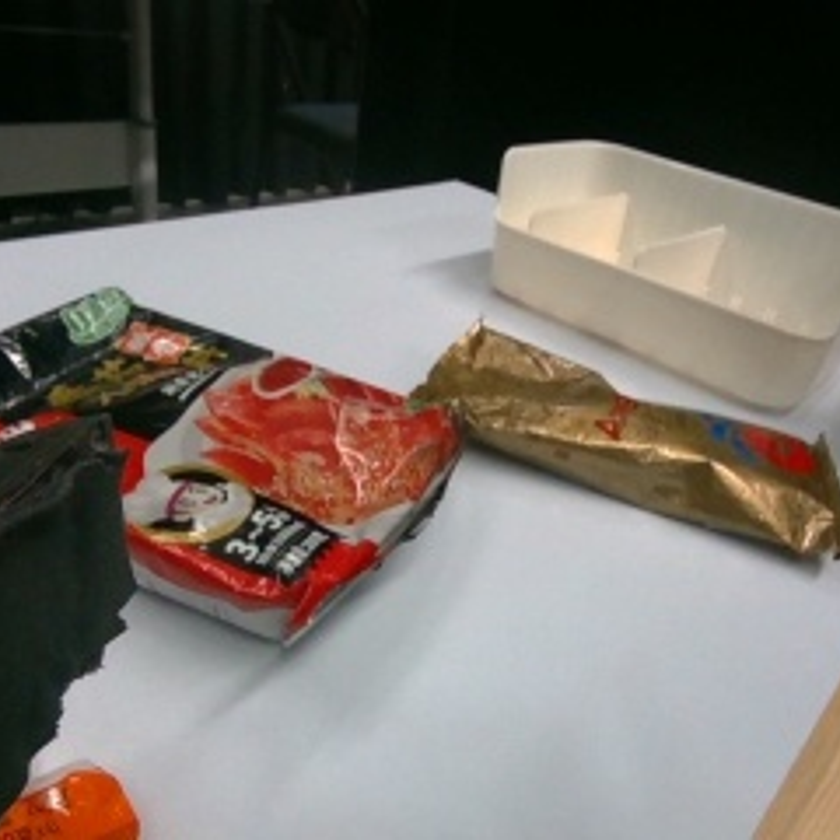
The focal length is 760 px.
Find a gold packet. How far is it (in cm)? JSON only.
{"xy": [638, 435], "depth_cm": 32.8}
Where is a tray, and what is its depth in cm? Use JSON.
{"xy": [701, 264], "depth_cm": 51.3}
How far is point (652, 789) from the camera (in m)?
0.213
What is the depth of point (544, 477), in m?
0.339
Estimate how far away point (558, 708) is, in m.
0.232
